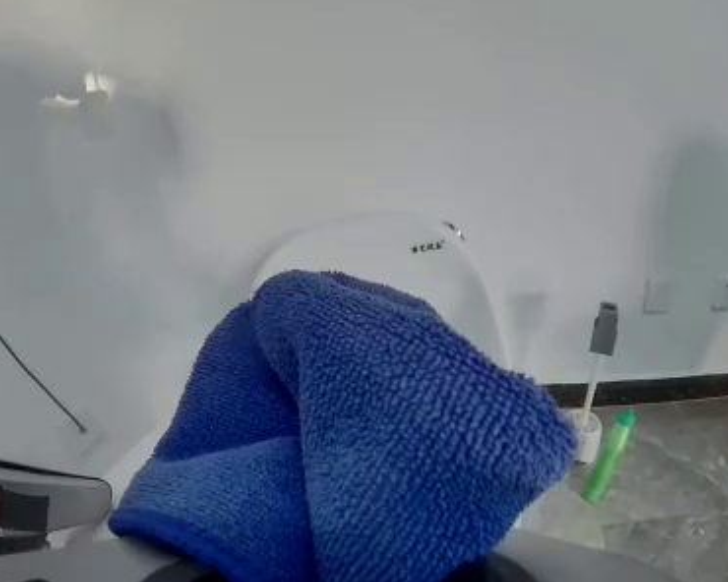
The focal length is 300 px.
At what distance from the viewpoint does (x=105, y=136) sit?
626mm

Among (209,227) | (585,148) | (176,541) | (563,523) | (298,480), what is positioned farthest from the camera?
(209,227)

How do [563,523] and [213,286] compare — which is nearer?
[563,523]

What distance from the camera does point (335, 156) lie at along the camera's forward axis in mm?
737

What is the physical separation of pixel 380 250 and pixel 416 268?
0.06 metres

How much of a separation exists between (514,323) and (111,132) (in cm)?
121.3

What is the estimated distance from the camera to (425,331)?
0.08 meters

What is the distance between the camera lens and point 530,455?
0.06 m

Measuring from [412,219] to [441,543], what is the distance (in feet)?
1.47

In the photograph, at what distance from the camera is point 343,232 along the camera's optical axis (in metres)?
0.49

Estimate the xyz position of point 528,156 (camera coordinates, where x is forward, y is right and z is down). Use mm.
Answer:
(639, 372, -320)

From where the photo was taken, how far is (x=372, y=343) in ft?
0.26

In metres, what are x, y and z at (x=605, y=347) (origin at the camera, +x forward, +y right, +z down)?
(0.534, 0.515, 0.094)

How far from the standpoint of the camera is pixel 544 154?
2.057ft

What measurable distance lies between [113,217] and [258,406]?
0.86 metres

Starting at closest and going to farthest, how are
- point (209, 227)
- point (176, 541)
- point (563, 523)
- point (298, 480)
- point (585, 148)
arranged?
point (176, 541)
point (298, 480)
point (563, 523)
point (585, 148)
point (209, 227)

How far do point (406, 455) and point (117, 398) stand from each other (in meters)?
0.78

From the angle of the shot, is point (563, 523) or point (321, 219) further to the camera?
point (321, 219)

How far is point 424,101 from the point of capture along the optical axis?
654 mm

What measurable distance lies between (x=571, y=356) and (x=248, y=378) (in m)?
0.91

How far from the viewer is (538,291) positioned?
719 mm

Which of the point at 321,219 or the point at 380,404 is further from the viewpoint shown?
the point at 321,219

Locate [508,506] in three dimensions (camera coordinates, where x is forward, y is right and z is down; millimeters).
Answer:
(59, 39, 53)
